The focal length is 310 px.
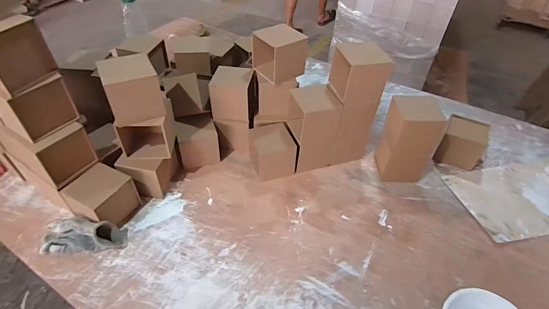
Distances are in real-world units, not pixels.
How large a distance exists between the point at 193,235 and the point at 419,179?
2.122ft

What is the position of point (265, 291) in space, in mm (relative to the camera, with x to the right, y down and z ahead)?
(-18, 294, 672)

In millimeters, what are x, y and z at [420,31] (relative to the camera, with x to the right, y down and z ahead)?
(856, -720, 1842)

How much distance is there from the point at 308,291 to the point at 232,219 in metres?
0.254

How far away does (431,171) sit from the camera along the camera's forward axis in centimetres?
94.0

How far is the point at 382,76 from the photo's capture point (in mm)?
780

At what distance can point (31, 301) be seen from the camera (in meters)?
1.304

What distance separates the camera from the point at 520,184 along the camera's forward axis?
2.938 ft

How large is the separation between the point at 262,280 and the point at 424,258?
0.377 m

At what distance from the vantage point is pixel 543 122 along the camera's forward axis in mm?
1724

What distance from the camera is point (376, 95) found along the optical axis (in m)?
0.815

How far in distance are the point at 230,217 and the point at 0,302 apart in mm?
1214

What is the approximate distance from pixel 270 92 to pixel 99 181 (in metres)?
0.484

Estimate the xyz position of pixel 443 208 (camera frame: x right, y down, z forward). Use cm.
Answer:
(45.2, 14.4, 84.0)

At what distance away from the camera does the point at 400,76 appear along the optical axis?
6.586 feet

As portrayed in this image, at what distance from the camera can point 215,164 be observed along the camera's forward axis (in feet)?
3.069

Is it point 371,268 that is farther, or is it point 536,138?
point 536,138

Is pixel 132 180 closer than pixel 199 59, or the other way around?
pixel 132 180

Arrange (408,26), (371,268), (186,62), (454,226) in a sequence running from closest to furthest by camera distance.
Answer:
(371,268) < (454,226) < (186,62) < (408,26)

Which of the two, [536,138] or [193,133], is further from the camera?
[536,138]

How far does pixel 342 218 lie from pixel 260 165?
254 mm

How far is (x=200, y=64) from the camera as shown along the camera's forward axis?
1047 mm

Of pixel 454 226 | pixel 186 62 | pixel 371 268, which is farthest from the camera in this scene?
pixel 186 62
